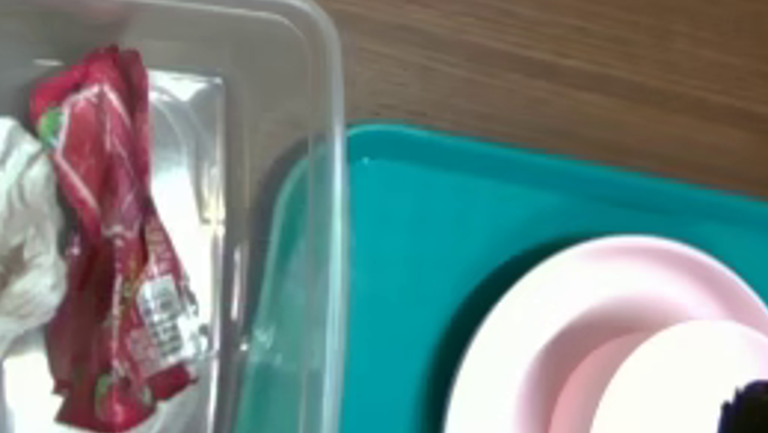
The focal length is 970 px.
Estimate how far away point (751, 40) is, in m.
0.494
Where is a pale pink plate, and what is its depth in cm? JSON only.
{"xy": [621, 286], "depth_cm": 42.9}
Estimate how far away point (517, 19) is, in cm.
45.7
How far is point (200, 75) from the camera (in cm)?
39.9
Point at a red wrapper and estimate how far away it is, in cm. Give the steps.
Location: (126, 327)
Opposite edges: (102, 52), (130, 427)
Size in the image = sqrt((130 - 102)**2 + (427 - 52)**2) = 376 px
True size ~ 13.3 cm
Distance from the camera = focal length * true size / size in the image = 970 * 13.3 / 376 = 34.3 cm
